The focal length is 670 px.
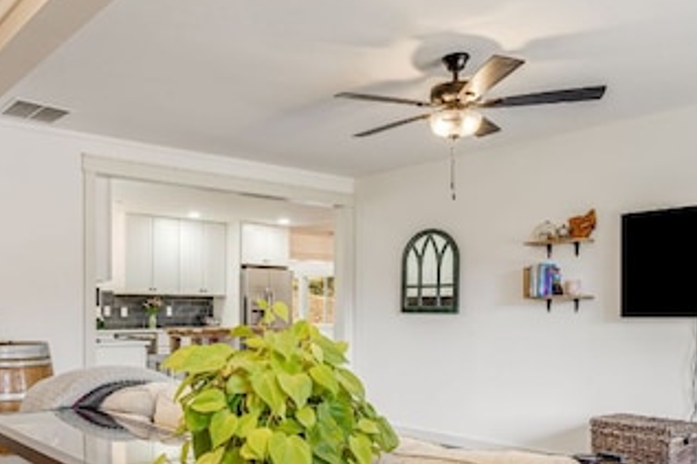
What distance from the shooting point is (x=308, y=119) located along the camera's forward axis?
4282 mm

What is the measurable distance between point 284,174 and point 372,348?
1718mm

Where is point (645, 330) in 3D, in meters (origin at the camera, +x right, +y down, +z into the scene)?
(1.81, 0.65, 4.59)

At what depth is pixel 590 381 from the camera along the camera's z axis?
15.6ft

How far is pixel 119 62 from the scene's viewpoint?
3.18 metres

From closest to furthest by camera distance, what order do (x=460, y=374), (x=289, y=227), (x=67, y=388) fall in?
(x=67, y=388) < (x=460, y=374) < (x=289, y=227)

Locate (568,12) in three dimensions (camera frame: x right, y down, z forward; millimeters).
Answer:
(833, -851, 3022)

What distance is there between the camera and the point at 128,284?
24.1ft

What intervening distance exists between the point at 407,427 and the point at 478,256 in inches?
59.9

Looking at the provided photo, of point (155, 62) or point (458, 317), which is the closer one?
point (155, 62)

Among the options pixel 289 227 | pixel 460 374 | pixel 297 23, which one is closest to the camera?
pixel 297 23

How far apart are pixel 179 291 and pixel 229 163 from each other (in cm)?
314

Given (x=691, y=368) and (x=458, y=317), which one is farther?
(x=458, y=317)

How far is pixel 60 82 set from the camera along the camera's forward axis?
11.1 feet

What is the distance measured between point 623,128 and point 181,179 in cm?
292

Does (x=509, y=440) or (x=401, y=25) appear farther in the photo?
(x=509, y=440)

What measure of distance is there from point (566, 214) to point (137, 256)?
4.56m

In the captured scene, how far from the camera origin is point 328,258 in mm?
10524

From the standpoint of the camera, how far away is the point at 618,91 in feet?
13.6

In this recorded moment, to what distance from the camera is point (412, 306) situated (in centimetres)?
573

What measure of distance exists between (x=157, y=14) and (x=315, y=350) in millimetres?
2084

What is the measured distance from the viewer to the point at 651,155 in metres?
4.69

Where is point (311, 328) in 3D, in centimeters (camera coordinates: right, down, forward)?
(-7, 17, 113)
